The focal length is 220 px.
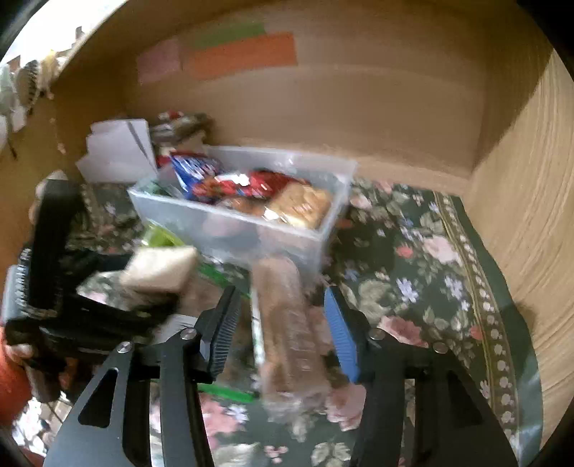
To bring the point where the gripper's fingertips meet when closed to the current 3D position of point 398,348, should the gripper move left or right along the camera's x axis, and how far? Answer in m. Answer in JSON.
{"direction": "right", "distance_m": 0.042}

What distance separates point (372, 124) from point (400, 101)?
6.3cm

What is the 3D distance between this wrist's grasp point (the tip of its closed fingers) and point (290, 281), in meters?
0.026

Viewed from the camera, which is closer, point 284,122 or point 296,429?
point 296,429

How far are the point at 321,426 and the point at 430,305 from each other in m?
0.146

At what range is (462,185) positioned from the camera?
0.937 ft

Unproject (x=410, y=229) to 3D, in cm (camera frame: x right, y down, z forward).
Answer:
(16.9, -1.3, 25.6)

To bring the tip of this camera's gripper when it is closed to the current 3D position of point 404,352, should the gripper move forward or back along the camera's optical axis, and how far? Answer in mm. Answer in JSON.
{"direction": "back", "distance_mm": 64}

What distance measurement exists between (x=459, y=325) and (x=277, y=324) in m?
0.173

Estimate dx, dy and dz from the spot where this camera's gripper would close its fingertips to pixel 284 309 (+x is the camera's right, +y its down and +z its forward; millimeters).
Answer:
(1, 8, 3)

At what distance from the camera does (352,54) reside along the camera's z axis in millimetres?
232

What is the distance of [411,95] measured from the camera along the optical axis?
24.0 cm

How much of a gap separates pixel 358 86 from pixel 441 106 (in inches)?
5.36

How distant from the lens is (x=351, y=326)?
0.268 ft

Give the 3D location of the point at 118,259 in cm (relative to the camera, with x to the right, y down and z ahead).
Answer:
(-17.4, 2.3, 19.0)

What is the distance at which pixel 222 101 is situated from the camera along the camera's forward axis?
35.0 centimetres

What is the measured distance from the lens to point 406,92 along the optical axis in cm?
24.1

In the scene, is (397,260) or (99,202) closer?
(397,260)

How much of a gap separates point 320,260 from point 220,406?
0.444 feet

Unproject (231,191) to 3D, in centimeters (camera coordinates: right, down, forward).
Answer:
(-5.6, -5.2, 23.9)

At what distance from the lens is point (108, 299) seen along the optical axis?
0.186m

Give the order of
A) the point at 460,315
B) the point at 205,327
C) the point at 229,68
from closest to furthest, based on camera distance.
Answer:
the point at 205,327 < the point at 460,315 < the point at 229,68

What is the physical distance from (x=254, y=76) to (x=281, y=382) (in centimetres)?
40.6

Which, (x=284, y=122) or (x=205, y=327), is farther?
(x=284, y=122)

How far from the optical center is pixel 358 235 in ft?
0.834

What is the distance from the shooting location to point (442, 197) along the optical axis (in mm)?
300

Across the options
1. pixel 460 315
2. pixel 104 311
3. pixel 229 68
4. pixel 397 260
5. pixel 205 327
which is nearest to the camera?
pixel 205 327
